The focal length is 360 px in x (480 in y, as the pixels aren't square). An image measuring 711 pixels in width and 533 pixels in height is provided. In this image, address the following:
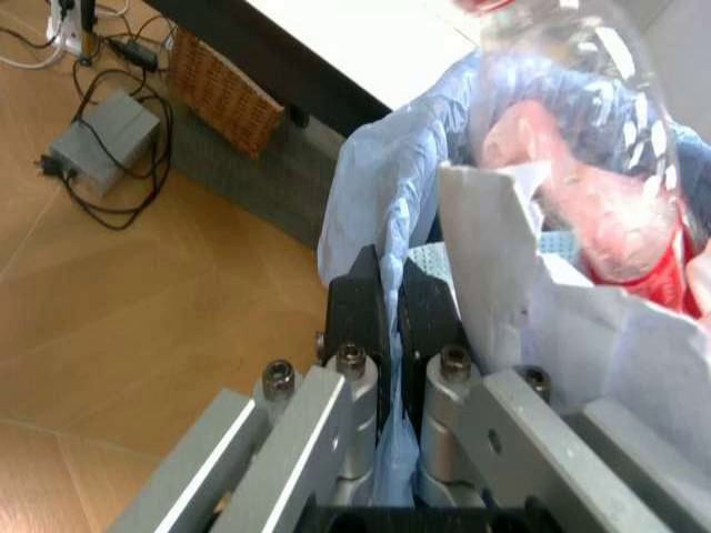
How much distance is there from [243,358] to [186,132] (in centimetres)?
49.8

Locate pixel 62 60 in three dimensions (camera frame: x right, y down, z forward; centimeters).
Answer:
(-81.9, -43.3, 100.3)

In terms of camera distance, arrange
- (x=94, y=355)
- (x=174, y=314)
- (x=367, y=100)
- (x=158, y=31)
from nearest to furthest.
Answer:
1. (x=367, y=100)
2. (x=94, y=355)
3. (x=174, y=314)
4. (x=158, y=31)

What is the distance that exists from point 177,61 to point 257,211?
1.212 feet

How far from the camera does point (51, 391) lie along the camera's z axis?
27.19 inches

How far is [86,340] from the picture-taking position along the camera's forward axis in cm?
75.4

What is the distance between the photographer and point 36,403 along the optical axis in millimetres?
672

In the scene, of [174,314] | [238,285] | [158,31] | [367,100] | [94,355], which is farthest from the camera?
[158,31]

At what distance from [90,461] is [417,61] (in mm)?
791

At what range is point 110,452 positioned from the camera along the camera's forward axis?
0.697m

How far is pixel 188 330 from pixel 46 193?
40.4 cm

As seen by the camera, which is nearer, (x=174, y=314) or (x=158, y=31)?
(x=174, y=314)

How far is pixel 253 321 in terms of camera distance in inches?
38.16

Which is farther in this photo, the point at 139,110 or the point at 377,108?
the point at 139,110

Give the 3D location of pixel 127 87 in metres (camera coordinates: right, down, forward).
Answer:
(-0.680, -0.403, 1.071)

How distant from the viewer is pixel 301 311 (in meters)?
1.059

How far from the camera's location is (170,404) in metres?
0.786

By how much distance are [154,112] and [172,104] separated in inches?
2.59

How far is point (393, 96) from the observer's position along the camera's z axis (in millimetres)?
241

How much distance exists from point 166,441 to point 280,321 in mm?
361

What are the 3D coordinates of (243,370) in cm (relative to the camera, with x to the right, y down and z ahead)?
(-27.3, 19.6, 89.5)

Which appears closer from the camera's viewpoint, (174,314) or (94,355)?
(94,355)

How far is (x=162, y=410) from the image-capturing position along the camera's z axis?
2.536 ft
